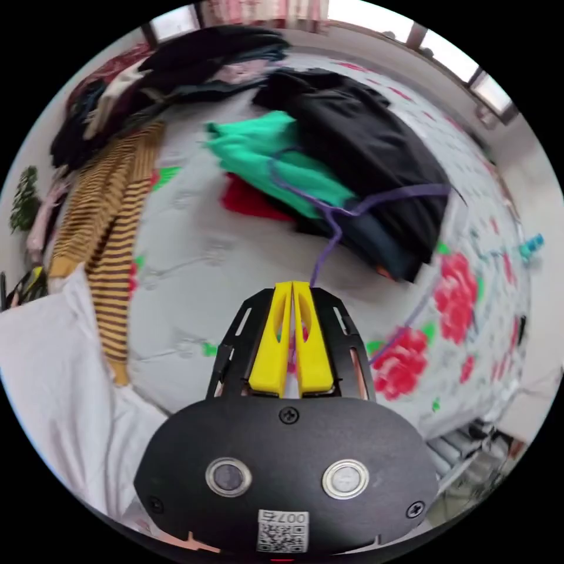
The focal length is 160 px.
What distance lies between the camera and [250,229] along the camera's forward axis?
18.4 cm

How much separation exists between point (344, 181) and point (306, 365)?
0.488 ft

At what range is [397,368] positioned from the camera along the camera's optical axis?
6.76 inches

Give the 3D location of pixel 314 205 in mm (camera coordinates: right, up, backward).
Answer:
(30, 71, -132)

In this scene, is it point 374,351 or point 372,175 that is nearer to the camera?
point 372,175

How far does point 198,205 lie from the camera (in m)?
0.186

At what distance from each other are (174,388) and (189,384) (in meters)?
0.027

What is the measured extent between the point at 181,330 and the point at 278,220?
0.175 meters

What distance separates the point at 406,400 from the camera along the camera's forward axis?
6.56 inches

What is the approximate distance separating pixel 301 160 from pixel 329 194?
0.042m

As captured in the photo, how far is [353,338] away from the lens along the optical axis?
73mm

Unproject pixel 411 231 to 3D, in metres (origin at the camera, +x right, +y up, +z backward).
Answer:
(0.126, 0.053, -0.122)

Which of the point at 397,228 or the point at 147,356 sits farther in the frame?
the point at 147,356

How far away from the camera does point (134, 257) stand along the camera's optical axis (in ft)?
0.589

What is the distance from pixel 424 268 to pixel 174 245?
0.347 metres

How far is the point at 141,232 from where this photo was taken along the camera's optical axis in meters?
0.183

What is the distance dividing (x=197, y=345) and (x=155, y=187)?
250mm

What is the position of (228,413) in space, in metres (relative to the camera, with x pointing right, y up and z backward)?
(-0.017, -0.042, -0.044)

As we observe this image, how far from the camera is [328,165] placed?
12.1 centimetres

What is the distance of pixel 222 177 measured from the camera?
0.627 ft

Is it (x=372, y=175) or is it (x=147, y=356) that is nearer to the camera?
(x=372, y=175)
